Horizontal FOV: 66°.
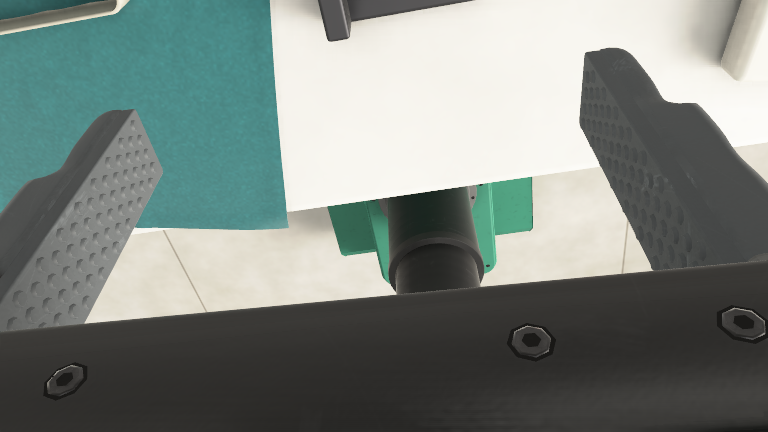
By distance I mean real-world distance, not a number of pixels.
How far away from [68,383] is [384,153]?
500mm

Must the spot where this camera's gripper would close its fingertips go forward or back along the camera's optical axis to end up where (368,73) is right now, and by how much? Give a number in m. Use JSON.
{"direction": "forward", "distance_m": 0.356}

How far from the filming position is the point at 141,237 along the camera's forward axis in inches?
61.27

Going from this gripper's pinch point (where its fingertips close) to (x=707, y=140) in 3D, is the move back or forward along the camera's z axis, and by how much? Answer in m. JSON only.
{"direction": "back", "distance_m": 0.046}

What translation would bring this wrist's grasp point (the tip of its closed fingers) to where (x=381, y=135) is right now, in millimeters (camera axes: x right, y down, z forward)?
(4, -49, 394)

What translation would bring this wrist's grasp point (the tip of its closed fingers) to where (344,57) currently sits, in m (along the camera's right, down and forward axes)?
(-0.027, -0.108, 0.347)

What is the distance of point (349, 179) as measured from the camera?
1.887 ft

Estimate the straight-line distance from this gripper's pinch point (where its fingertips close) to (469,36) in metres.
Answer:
0.367

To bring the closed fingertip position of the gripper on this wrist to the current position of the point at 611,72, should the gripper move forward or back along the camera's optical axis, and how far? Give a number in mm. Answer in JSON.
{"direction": "back", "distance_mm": 21}

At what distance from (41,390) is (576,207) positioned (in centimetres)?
154.1

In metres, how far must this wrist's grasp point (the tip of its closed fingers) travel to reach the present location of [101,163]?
0.061

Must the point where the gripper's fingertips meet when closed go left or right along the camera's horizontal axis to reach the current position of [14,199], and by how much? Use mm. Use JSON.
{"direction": "left", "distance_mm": 70}

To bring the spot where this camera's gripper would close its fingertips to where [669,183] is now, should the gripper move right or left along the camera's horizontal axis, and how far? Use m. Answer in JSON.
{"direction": "right", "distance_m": 0.054}

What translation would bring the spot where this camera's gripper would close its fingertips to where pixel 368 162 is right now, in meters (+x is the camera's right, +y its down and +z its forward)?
(-0.008, -0.026, 0.413)

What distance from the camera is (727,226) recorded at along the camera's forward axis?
0.086 metres

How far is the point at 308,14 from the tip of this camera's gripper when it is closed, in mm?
356

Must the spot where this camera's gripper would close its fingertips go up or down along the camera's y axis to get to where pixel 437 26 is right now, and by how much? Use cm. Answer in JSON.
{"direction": "up", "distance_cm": 13.0}

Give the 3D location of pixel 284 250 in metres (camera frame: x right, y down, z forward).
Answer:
(-0.269, 0.093, 1.590)

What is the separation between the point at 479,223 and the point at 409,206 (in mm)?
249

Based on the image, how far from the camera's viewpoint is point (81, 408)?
61 mm
